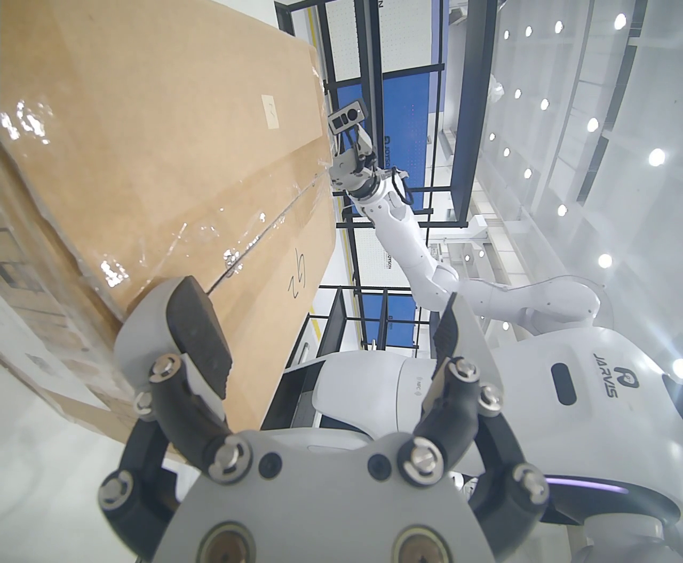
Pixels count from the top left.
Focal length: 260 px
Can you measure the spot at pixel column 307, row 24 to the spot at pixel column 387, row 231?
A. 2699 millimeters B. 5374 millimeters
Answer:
A
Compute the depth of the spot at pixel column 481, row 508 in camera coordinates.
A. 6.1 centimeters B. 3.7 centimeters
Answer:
A
